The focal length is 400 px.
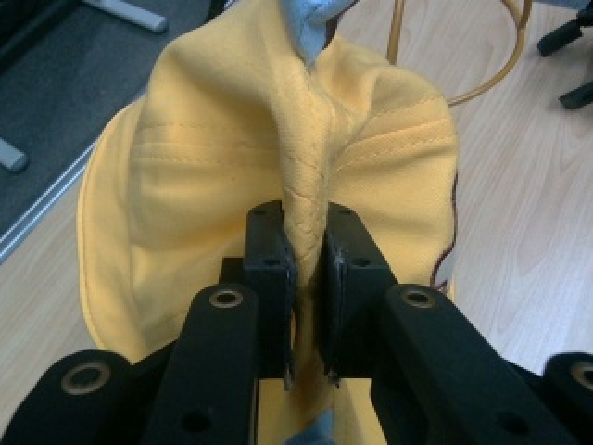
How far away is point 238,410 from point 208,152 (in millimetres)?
93

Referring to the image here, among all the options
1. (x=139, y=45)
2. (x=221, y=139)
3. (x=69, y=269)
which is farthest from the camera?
(x=139, y=45)

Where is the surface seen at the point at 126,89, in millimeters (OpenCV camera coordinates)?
(-598, -468, 1360)

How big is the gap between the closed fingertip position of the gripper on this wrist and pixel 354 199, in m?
0.042

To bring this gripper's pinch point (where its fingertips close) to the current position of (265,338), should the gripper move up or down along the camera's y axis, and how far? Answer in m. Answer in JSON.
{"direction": "down", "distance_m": 0.017}

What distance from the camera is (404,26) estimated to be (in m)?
0.545

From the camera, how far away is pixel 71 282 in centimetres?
40.5

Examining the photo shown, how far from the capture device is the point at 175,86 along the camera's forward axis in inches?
4.91

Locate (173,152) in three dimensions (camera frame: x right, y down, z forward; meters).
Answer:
(-0.040, -0.022, 0.126)

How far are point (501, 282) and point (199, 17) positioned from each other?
4.944 ft

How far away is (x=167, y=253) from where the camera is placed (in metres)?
0.143

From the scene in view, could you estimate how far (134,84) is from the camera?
1.370 metres

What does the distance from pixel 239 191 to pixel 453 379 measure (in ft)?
0.299

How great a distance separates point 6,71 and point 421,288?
6.273 feet

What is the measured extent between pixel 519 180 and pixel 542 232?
5.9 centimetres

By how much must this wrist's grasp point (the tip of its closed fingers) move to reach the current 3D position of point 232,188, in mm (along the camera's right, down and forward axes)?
(-21, -18, 18)

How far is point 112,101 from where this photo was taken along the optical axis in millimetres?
1342

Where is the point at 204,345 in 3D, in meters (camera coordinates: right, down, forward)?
(-0.014, 0.019, 0.060)

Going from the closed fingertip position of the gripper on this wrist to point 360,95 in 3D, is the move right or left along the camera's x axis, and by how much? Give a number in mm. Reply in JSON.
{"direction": "right", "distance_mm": 18}

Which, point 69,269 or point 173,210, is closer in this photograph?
point 173,210

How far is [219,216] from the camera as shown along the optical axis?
134mm

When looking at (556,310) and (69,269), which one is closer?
(556,310)

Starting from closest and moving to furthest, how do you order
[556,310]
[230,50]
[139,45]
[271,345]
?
[271,345] → [230,50] → [556,310] → [139,45]

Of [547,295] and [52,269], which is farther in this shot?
[52,269]

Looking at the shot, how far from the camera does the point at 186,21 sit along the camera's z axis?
1498 mm

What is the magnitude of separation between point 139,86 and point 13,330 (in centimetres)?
117.4

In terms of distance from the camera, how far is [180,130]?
0.126 meters
